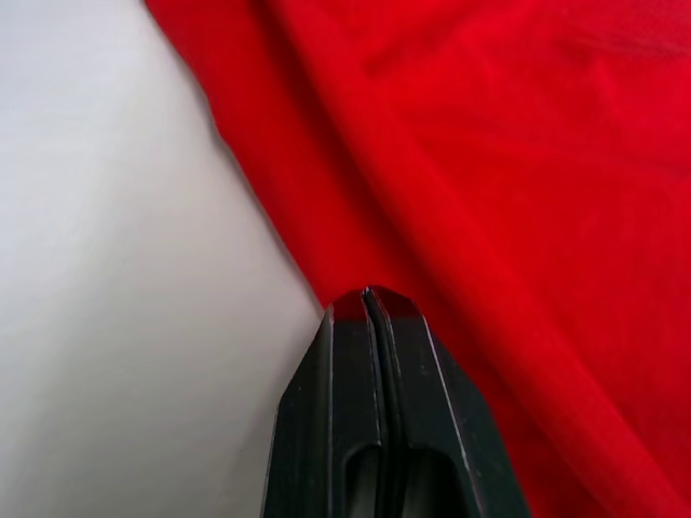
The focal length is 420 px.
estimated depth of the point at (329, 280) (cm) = 9.8
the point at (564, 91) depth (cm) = 13.5
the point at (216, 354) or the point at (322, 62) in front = point at (216, 354)
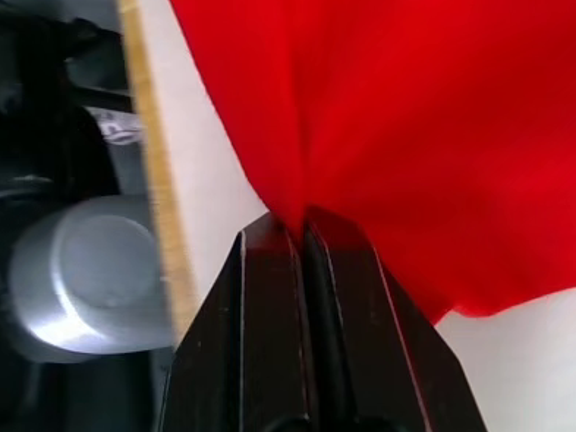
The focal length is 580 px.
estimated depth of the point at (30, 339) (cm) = 29.2
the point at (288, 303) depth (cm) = 6.7
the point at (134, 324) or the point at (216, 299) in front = point at (216, 299)
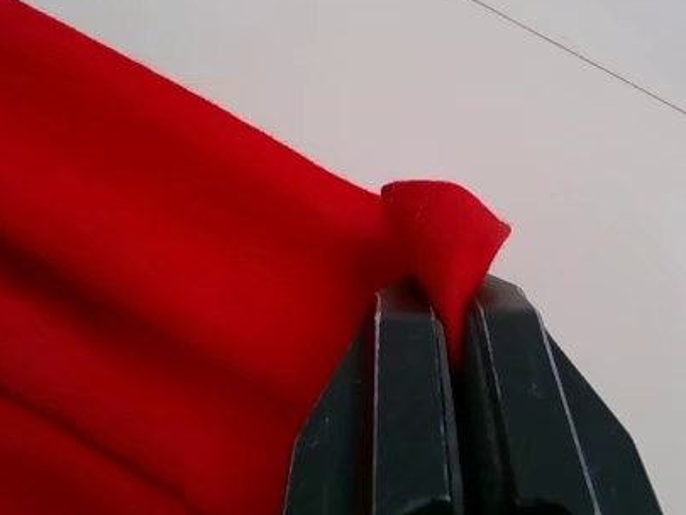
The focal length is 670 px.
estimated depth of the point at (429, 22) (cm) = 23.1
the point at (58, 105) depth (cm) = 11.9
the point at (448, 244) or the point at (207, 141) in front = point at (448, 244)
